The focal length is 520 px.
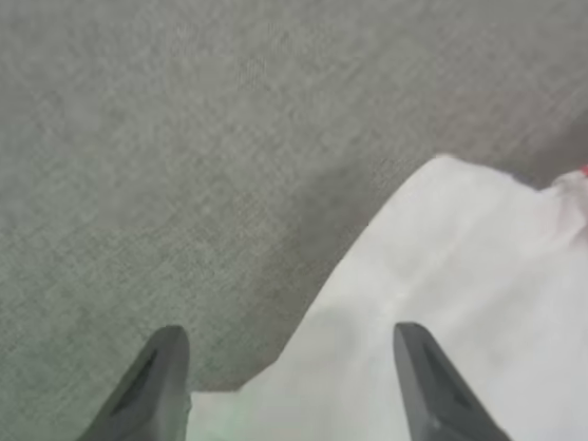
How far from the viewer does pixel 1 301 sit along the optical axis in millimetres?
132

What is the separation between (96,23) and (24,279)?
2.90 inches

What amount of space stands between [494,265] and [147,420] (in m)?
0.079

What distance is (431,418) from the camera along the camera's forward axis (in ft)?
0.245

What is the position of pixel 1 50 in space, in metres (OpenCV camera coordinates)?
(-0.081, -0.047, 0.145)

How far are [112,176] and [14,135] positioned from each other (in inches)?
1.13

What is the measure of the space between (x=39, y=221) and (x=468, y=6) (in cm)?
13.9

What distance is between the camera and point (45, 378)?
0.423 ft

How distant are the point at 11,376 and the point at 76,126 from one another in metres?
0.068

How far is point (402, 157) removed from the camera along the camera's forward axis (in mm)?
149

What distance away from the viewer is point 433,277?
114 millimetres

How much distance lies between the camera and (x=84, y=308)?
0.436 ft

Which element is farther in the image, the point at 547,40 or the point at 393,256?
the point at 547,40

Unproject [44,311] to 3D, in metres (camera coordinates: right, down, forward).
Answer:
(-0.064, 0.024, 0.132)

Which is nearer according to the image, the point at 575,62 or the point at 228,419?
the point at 228,419

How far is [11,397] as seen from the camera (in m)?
0.127

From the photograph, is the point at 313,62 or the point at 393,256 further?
the point at 313,62

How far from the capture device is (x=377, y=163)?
14.8cm

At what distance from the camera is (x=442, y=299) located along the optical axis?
0.372 ft

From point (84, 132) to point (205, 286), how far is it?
53mm

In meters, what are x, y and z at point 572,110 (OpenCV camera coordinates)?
(0.086, -0.034, 0.159)
